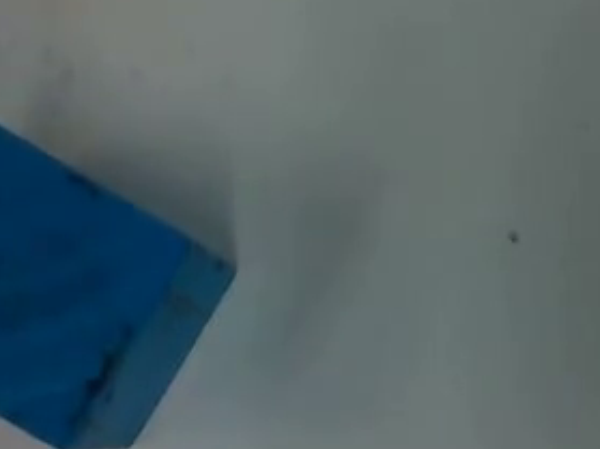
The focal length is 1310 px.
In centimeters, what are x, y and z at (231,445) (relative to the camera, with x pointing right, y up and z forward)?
(-1.6, -5.2, 30.5)

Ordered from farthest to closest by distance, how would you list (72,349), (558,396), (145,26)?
(145,26) > (558,396) > (72,349)

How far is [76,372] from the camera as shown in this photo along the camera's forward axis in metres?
0.262

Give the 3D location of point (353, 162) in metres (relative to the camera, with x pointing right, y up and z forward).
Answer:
(0.013, 0.015, 0.312)

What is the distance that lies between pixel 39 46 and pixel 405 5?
88 mm

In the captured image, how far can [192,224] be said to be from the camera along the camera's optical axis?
31.5 cm

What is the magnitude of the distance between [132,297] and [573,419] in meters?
0.105

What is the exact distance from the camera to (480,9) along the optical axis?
314mm

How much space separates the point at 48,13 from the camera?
0.328 metres

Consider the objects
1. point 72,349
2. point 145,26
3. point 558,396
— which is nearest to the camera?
point 72,349

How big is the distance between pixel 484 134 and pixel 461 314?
4.3 cm

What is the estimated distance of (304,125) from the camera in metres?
0.315

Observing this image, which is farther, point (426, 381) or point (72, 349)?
point (426, 381)

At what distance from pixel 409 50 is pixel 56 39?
8.4 centimetres

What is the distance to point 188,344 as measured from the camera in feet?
1.002

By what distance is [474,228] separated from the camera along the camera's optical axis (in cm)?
30.6

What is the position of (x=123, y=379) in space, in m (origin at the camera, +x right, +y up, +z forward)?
(-0.036, -0.032, 0.271)

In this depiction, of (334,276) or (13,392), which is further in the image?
(334,276)

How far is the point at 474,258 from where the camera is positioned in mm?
305

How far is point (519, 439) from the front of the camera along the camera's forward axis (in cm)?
29.6

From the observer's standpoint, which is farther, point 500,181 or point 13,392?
point 500,181

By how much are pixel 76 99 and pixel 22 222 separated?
6.2 centimetres

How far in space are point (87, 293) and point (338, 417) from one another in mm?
71
